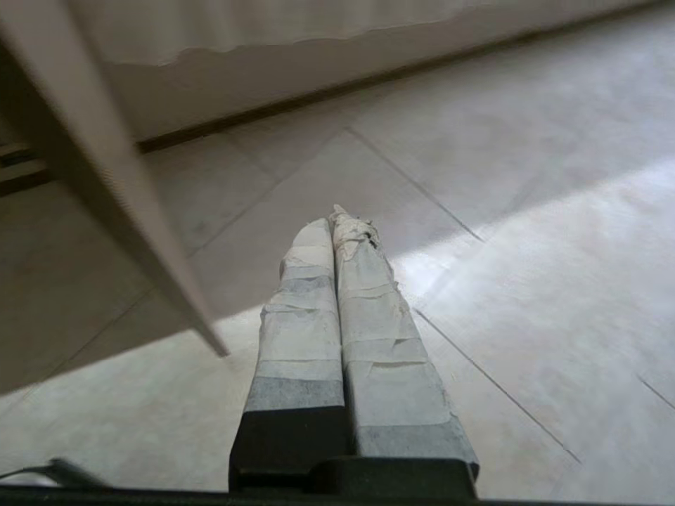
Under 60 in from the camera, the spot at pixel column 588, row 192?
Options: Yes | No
Yes
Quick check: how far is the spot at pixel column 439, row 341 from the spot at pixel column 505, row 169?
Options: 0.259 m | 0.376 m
0.376 m
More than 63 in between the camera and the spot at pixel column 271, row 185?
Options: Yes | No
No
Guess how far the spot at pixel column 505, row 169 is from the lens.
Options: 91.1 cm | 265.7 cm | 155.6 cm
91.1 cm
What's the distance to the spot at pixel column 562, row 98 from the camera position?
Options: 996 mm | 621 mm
996 mm
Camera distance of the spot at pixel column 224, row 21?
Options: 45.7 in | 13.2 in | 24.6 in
24.6 in
